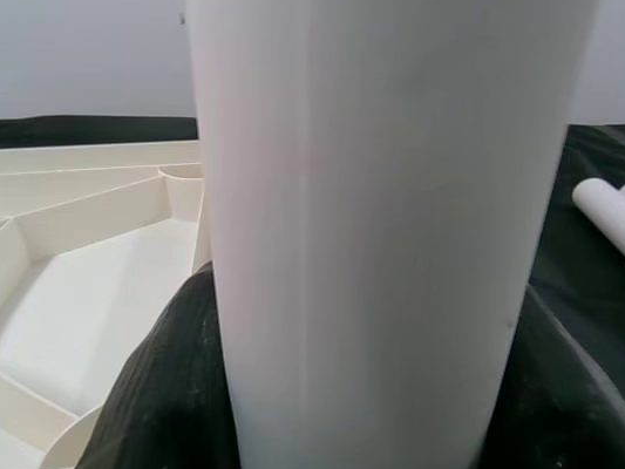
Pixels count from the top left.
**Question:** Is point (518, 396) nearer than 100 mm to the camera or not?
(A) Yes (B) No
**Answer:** A

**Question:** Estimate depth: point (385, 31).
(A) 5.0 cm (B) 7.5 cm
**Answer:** A

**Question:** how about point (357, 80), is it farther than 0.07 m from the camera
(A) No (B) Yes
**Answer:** A

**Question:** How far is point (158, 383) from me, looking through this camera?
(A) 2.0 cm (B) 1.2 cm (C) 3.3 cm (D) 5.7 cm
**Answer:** D

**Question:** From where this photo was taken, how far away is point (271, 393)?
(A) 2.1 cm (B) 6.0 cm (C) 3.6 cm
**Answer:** B

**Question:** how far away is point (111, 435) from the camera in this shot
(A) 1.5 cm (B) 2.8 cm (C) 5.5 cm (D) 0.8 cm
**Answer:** C

